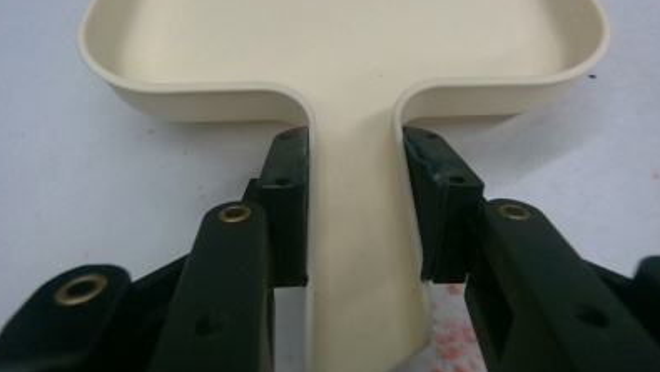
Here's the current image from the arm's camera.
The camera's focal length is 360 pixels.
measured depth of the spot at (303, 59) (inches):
4.9
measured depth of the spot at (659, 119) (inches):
5.2
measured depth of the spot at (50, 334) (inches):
1.9
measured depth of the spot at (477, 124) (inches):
5.4
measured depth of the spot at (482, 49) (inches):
4.8
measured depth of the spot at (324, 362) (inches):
3.6
